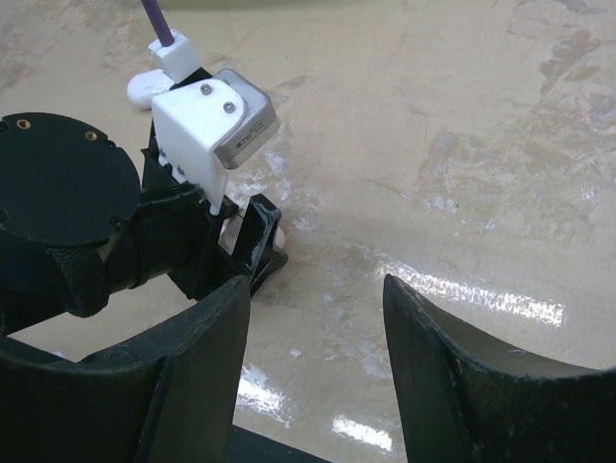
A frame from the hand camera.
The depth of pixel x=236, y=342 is 13 cm.
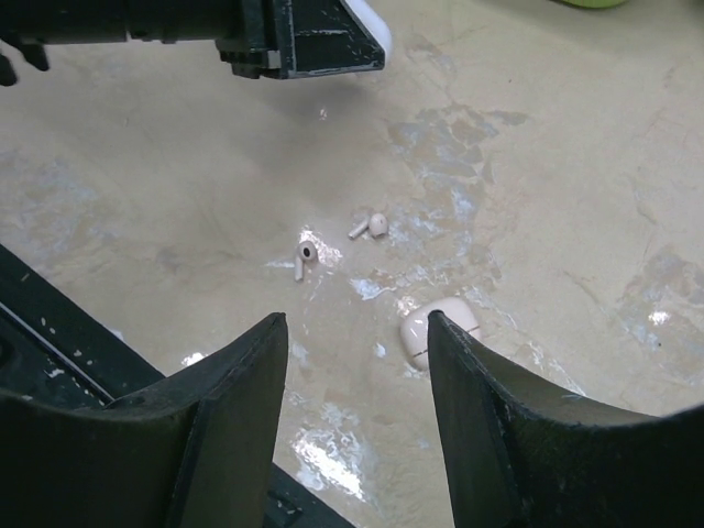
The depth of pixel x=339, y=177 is 35 cm.
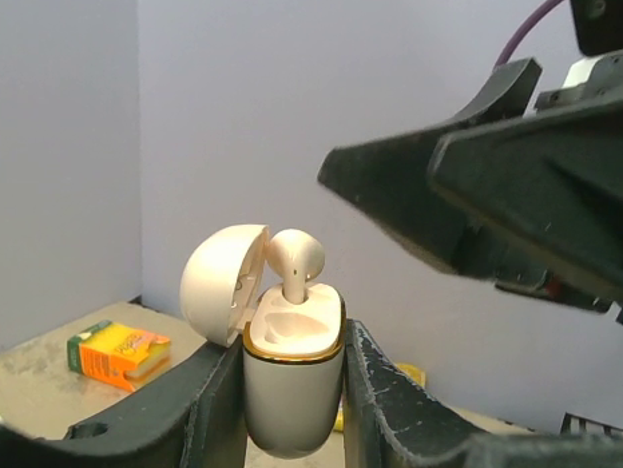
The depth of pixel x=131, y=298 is 95 cm.
